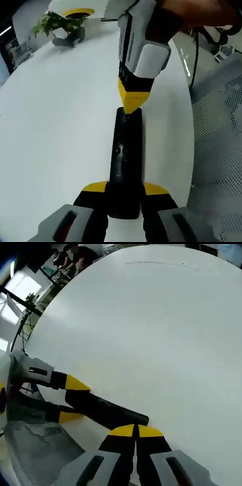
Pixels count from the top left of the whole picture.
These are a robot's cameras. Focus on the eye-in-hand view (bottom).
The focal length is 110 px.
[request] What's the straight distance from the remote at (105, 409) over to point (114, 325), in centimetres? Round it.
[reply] Roughly 15 centimetres.
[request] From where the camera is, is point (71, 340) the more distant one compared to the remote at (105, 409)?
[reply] Yes.
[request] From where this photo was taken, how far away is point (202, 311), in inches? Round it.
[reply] Roughly 5 inches.
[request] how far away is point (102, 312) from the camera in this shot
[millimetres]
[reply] Roughly 216 millimetres.
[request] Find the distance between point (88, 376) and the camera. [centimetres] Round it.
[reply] Roughly 18 centimetres.
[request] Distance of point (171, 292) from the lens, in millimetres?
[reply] Roughly 167 millimetres.
